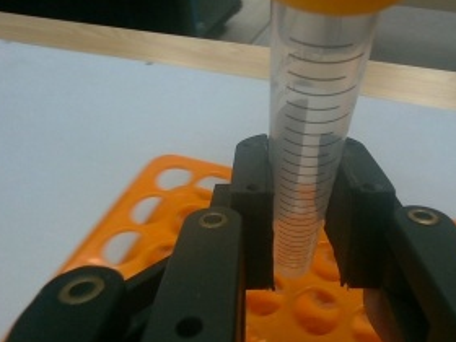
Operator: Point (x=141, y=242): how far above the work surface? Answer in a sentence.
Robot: Its height is 4.7 cm.
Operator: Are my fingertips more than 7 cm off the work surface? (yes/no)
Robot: Yes.
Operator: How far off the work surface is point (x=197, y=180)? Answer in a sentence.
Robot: It's 4.7 cm up.
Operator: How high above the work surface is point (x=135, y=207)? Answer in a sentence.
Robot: It's 4.7 cm up.
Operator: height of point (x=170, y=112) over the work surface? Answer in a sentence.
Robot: It's 0.0 cm up.
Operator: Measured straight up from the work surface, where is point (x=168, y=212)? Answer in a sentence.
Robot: Its height is 4.7 cm.
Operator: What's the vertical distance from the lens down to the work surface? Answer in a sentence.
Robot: The camera is at 18.3 cm.
